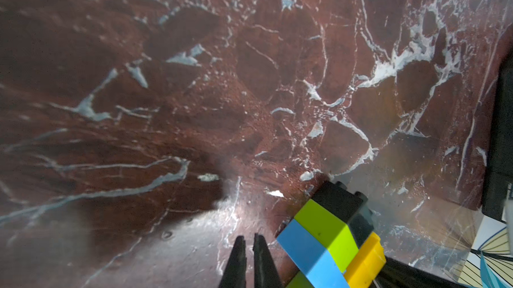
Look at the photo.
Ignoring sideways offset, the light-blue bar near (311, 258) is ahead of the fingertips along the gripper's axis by 1.1 centimeters.
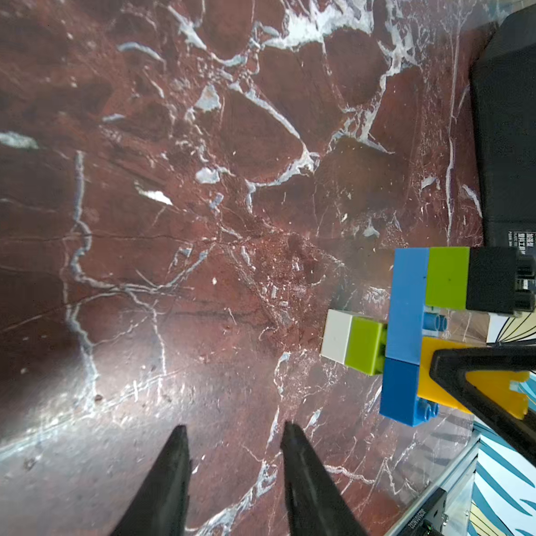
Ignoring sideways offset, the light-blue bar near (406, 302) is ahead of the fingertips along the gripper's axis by 9.1 centimeters.
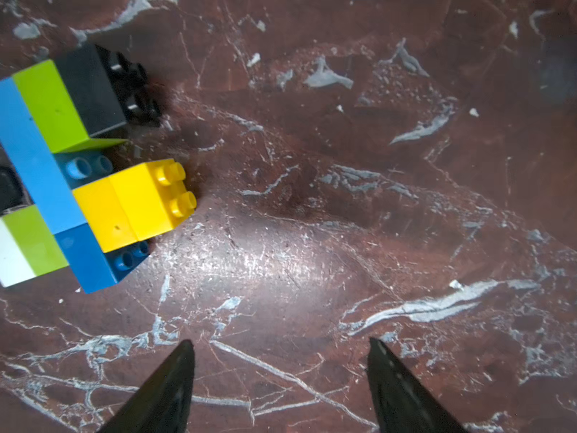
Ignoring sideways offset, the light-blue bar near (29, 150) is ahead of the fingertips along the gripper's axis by 4.6 centimeters.
